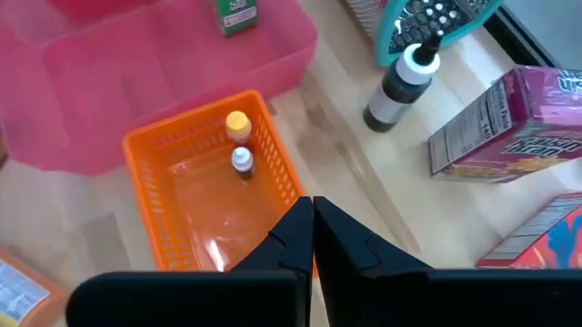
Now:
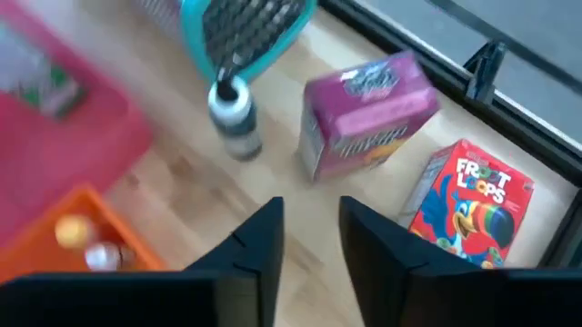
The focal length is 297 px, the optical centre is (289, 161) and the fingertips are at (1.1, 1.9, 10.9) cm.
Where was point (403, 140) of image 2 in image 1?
[556, 162]
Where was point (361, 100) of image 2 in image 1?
[572, 94]
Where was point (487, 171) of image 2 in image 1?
out of view
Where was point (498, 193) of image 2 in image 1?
out of view
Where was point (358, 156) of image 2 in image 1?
[508, 159]
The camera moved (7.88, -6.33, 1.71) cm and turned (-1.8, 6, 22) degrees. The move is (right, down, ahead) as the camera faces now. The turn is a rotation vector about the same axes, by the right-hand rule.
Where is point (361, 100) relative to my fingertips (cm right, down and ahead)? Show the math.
Match in image 1: (572, 94)
Lens distortion: small
Without the rotation = (572, 94) rotated by (1.8, -6, -22) degrees = (479, 1)
Parallax in x = 479 - 361 = 118 px
Pixels from centre = 479 - 289 = 190 px
Depth = (focal length · move right - pixels from centre · move ahead) / parallax = (297 · 7.88 - 190 · 1.71) / 118 = (2340.36 - 324.9) / 118 = 2015.46 / 118 = 17.1 cm
Right of the camera = (x - centre x) · depth / focal length = (361 - 289) · 17.1 / 297 = 4.1 cm
Down from the camera = (y - centre y) · depth / focal length = (100 - 161) · 17.1 / 297 = -3.5 cm
From the fingertips = (right, down, depth) - fingertips = (4.1, -3.5, 17.1) - (1.1, 1.9, 10.9) = (3.0, -5.4, 6.2) cm
If I closed now, would that point be between the fingertips? no
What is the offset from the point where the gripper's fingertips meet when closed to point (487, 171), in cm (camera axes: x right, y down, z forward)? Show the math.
Match in image 1: out of view, so can't triangulate
Depth by eye ≈ 24.5 cm
Right of the camera ≈ 16.6 cm
Down from the camera ≈ 0.8 cm
From the fingertips = (right, down, depth) - fingertips = (16.6, 0.8, 24.5) - (1.1, 1.9, 10.9) = (15.5, -1.1, 13.6) cm
If I closed now, would that point be between the fingertips? no
